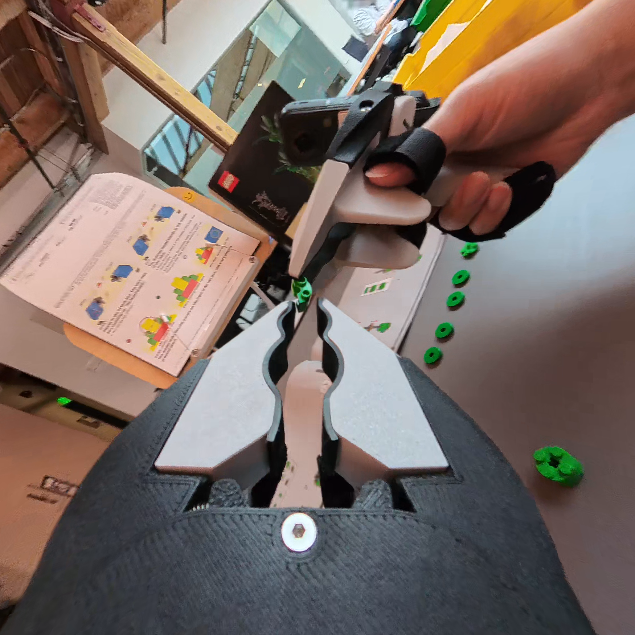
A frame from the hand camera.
<question>distance camera pixel (127, 531)
(Unit: millimetres)</question>
<answer>51</answer>
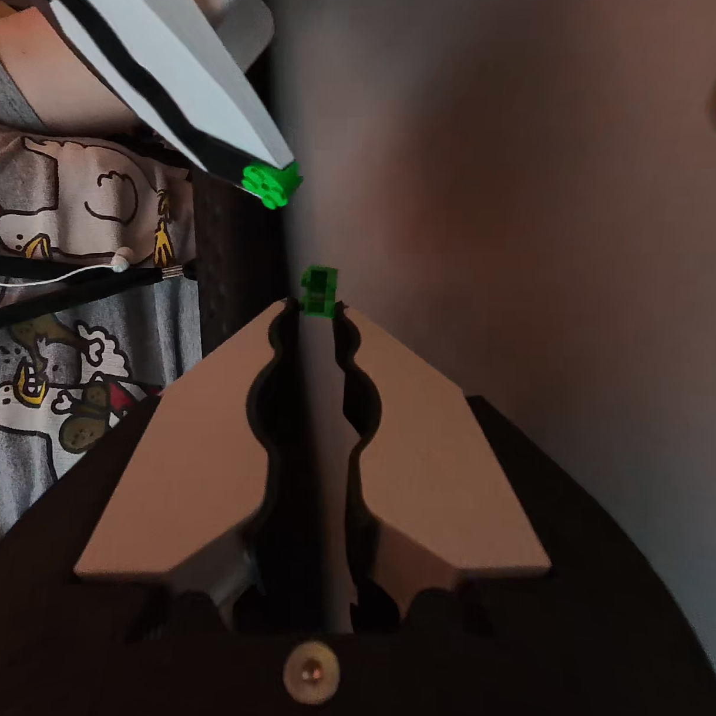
<question>distance camera pixel (649, 106)
(Unit: millimetres)</question>
<answer>100</answer>
